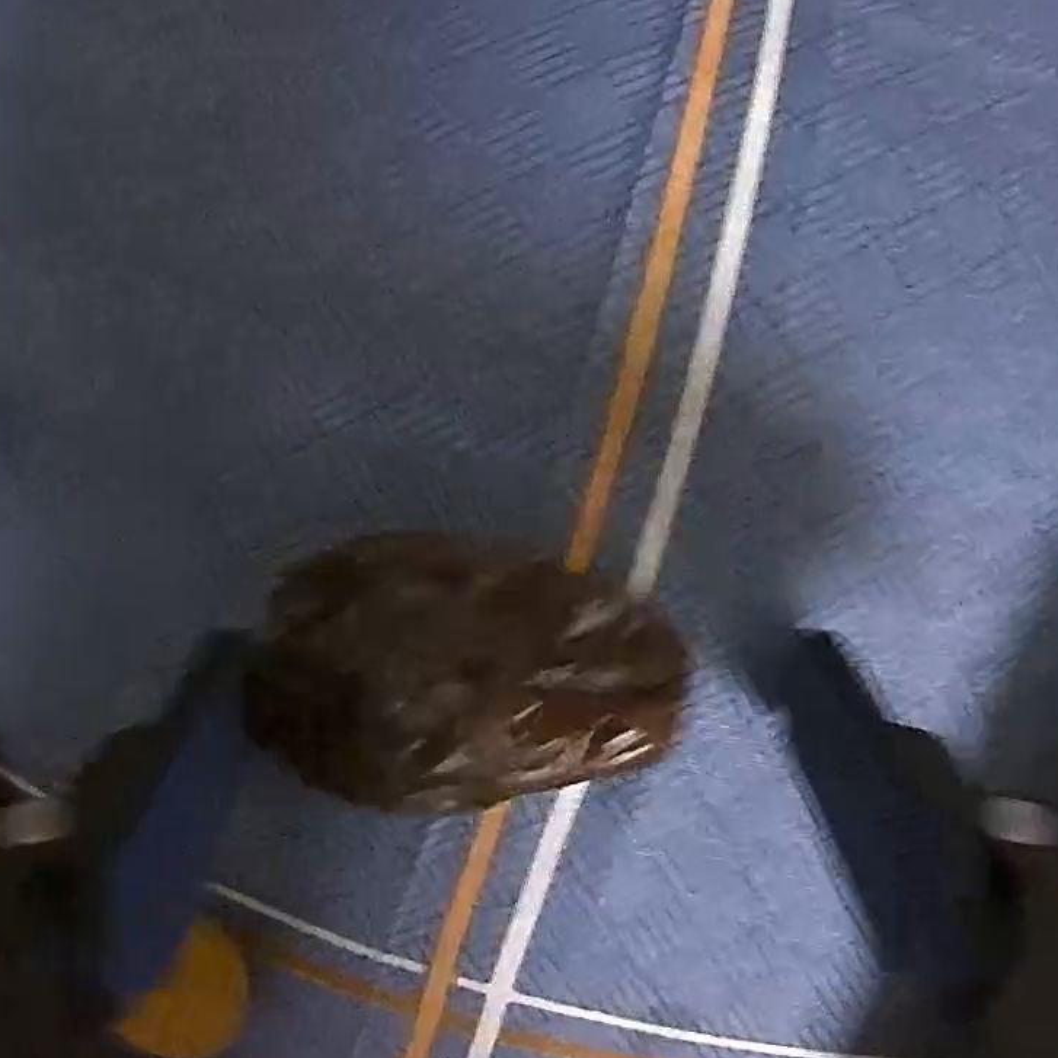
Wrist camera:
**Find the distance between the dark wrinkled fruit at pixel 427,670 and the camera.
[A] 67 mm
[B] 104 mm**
[B] 104 mm

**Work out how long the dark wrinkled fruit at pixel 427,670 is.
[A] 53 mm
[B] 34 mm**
[A] 53 mm

